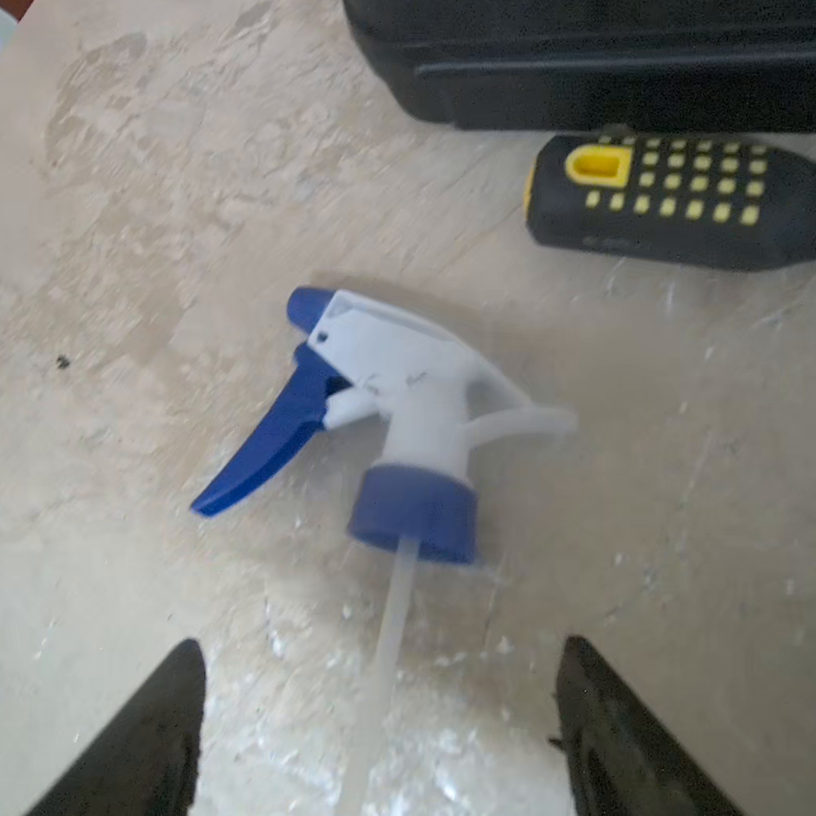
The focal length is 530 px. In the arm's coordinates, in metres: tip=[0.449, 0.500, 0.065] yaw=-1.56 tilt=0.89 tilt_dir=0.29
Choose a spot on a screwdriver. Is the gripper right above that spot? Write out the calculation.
Screwdriver: at (749, 199)
Going straight down, the gripper lands at: (438, 647)
Offset right in the image ≈ 0.081 m
Offset up in the image ≈ 0.089 m
Image right, in the arm's axes = (cos(yaw), sin(yaw)) = (cos(-1.56), sin(-1.56)) = (0.011, -1.000)
Image up, in the arm's axes = (-sin(yaw), cos(yaw)) = (1.000, 0.011)
Move = offset right · image right + offset up · image up = 0.081 · (0.011, -1.000) + 0.089 · (1.000, 0.011) = (0.090, -0.080) m
Goal = tip + move = (0.449, 0.500) + (0.090, -0.080) = (0.539, 0.420) m
Length of the move = √(0.090² + (-0.080)²) = 0.120 m
Lined up (within 0.02 m)? 0.120 ≥ 0.02, so no
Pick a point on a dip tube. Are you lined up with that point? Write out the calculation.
Dip tube: at (389, 634)
Going straight down, the gripper lands at: (438, 647)
Offset right in the image ≈ -0.014 m
Offset up in the image ≈ 0.002 m
Image right, in the arm's axes = (cos(yaw), sin(yaw)) = (cos(-1.56), sin(-1.56)) = (0.011, -1.000)
Image up, in the arm's axes = (-sin(yaw), cos(yaw)) = (1.000, 0.011)
Move = offset right · image right + offset up · image up = -0.014 · (0.011, -1.000) + 0.002 · (1.000, 0.011) = (0.002, 0.014) m
Goal = tip + move = (0.449, 0.500) + (0.002, 0.014) = (0.451, 0.514) m
Length of the move = √(0.002² + 0.014²) = 0.014 m
Lined up (within 0.02 m)? 0.014 < 0.02, so yes
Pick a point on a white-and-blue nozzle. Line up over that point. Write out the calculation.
White-and-blue nozzle: at (400, 387)
Going straight down, the gripper lands at: (438, 647)
Offset right in the image ≈ -0.003 m
Offset up in the image ≈ 0.060 m
Image right, in the arm's axes = (cos(yaw), sin(yaw)) = (cos(-1.56), sin(-1.56)) = (0.011, -1.000)
Image up, in the arm's axes = (-sin(yaw), cos(yaw)) = (1.000, 0.011)
Move = offset right · image right + offset up · image up = -0.003 · (0.011, -1.000) + 0.060 · (1.000, 0.011) = (0.060, 0.004) m
Goal = tip + move = (0.449, 0.500) + (0.060, 0.004) = (0.509, 0.504) m
Length of the move = √(0.060² + 0.004²) = 0.060 m
Lined up to begin with (within 0.02 m)? 0.060 ≥ 0.02, so no
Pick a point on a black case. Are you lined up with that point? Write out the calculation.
Black case: at (725, 8)
Going straight down, the gripper lands at: (438, 647)
Offset right in the image ≈ 0.077 m
Offset up in the image ≈ 0.117 m
Image right, in the arm's axes = (cos(yaw), sin(yaw)) = (cos(-1.56), sin(-1.56)) = (0.011, -1.000)
Image up, in the arm's axes = (-sin(yaw), cos(yaw)) = (1.000, 0.011)
Move = offset right · image right + offset up · image up = 0.077 · (0.011, -1.000) + 0.117 · (1.000, 0.011) = (0.118, -0.076) m
Goal = tip + move = (0.449, 0.500) + (0.118, -0.076) = (0.567, 0.424) m
Length of the move = √(0.118² + (-0.076)²) = 0.140 m
Lined up (within 0.02 m)? 0.140 ≥ 0.02, so no
